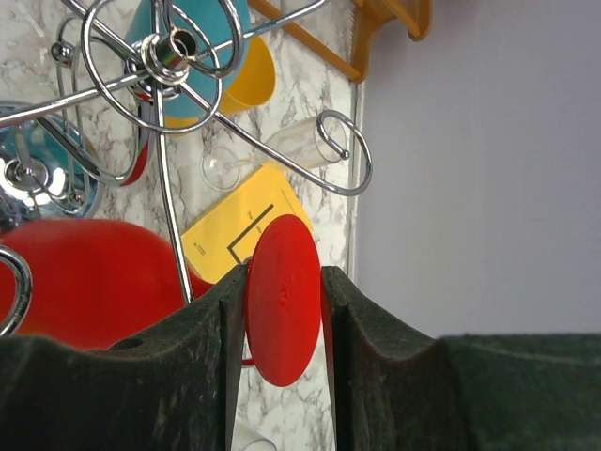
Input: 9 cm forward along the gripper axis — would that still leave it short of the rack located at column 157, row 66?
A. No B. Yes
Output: A.
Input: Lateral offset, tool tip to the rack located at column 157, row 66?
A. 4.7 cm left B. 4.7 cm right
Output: A.
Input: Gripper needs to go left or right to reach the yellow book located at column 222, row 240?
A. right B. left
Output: B.
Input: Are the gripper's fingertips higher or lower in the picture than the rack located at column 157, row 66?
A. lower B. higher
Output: A.
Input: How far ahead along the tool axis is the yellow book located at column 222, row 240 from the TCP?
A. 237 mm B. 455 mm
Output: A.
